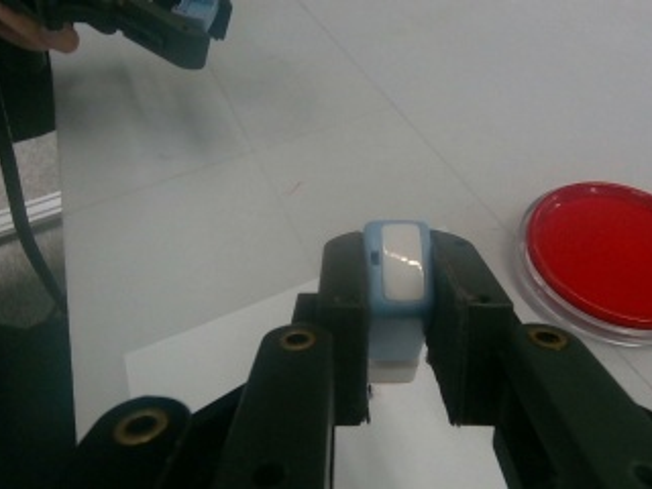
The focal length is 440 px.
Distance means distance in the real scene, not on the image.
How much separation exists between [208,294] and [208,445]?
143 millimetres

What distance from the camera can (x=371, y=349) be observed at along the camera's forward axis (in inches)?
4.00

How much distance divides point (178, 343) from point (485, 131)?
19.9 centimetres

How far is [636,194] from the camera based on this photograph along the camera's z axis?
7.59 inches

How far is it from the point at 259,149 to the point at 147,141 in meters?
0.071

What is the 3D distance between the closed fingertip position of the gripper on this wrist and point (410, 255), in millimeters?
18

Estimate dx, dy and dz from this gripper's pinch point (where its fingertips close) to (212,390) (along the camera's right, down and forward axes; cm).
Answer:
(-6.0, 5.0, 6.3)

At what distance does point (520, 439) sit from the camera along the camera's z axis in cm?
6.6

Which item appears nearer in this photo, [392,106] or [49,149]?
[392,106]

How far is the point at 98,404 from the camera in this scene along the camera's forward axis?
17.6 centimetres

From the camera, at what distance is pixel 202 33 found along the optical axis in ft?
0.703

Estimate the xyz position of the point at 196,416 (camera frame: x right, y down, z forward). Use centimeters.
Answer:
(-1.9, 2.5, 6.7)

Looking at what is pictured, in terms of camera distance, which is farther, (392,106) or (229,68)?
(229,68)

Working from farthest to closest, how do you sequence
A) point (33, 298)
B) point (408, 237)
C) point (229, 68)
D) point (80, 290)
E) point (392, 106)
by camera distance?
point (33, 298)
point (229, 68)
point (392, 106)
point (80, 290)
point (408, 237)

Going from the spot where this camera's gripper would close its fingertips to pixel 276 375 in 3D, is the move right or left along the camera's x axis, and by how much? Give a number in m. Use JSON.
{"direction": "left", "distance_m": 0.023}

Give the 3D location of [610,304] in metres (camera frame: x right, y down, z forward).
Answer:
(0.111, 0.023, 0.164)

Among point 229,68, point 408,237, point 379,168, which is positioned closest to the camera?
point 408,237

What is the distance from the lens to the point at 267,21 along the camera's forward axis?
14.02 inches

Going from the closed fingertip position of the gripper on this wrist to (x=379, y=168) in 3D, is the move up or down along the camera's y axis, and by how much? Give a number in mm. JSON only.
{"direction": "up", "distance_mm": 48}

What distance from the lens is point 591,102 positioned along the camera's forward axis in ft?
0.855

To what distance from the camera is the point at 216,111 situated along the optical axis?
11.33 inches

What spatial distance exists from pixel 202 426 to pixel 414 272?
0.050 meters

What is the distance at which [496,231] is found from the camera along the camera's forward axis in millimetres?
209

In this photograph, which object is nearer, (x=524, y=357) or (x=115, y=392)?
(x=524, y=357)

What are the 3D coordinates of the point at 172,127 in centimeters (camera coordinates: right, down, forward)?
(-9.5, -7.3, 28.2)

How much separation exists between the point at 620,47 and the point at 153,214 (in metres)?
0.324

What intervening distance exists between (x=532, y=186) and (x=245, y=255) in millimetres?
151
